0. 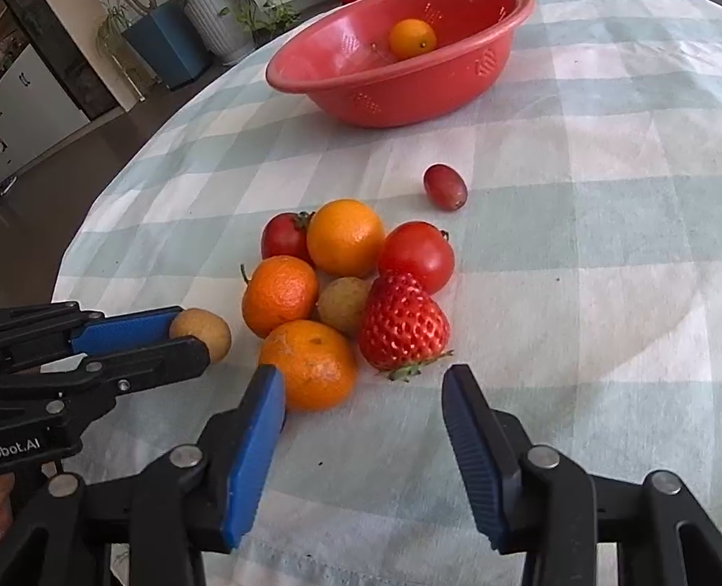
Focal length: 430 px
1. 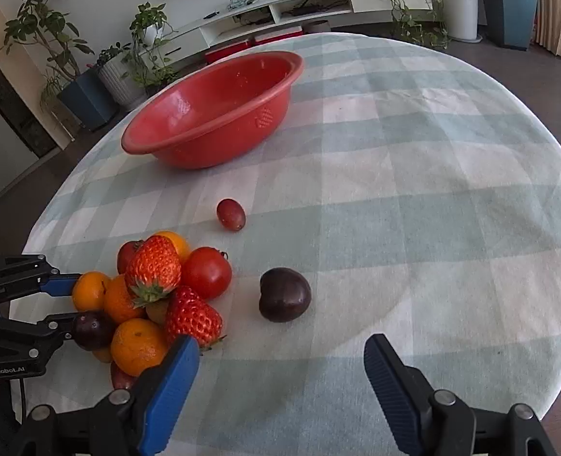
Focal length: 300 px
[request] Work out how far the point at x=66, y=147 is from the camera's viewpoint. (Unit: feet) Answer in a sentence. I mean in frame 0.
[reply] The point at x=66, y=147 sits 10 feet from the camera.
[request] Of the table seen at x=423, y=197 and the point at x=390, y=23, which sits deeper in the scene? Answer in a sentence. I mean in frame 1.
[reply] Looking at the table seen at x=423, y=197 and the point at x=390, y=23, the one further back is the point at x=390, y=23.
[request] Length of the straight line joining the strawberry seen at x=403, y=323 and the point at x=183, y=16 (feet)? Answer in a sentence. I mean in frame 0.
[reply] The vector from the strawberry seen at x=403, y=323 to the point at x=183, y=16 has a length of 9 feet.
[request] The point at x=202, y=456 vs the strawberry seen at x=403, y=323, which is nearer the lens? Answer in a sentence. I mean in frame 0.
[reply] Out of the point at x=202, y=456 and the strawberry seen at x=403, y=323, closest to the camera is the point at x=202, y=456.
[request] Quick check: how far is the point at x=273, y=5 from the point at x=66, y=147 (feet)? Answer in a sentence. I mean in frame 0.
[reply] The actual distance between the point at x=273, y=5 and the point at x=66, y=147 is close to 8 feet.
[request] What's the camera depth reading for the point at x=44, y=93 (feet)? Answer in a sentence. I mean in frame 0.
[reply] From where the picture was taken, the point at x=44, y=93 is about 9 feet away.
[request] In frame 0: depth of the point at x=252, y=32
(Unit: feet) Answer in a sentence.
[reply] The distance between the lens and the point at x=252, y=32 is 7 feet.
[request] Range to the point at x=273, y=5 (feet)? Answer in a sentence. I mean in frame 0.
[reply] The point at x=273, y=5 lies at roughly 6 feet from the camera.
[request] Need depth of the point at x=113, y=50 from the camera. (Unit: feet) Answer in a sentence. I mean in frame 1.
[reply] The distance from the camera to the point at x=113, y=50 is 6 feet.
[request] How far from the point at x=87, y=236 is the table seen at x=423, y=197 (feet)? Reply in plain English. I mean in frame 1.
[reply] Straight-line distance, the table seen at x=423, y=197 to the point at x=87, y=236: 1 foot.
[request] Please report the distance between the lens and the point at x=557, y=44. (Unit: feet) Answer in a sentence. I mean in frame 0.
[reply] Looking through the camera, the point at x=557, y=44 is about 1 foot away.
